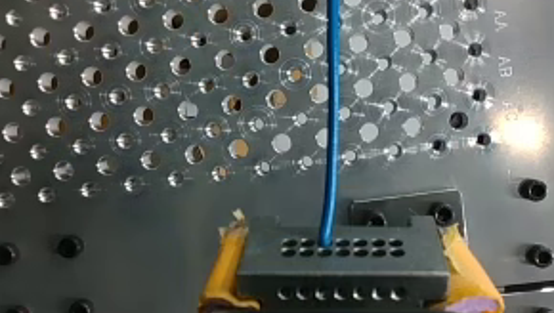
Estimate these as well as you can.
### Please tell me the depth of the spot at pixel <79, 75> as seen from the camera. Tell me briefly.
Somewhere near 0.27 meters.

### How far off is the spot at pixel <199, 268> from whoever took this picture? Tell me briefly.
About 0.27 meters.

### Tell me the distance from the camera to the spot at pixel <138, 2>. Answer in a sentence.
It's 0.26 meters away.

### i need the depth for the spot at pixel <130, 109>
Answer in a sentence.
The camera is 0.27 meters from the spot at pixel <130, 109>.

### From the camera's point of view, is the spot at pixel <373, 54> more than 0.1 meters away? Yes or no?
Yes.

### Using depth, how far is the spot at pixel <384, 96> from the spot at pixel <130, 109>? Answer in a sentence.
I get 0.11 meters.

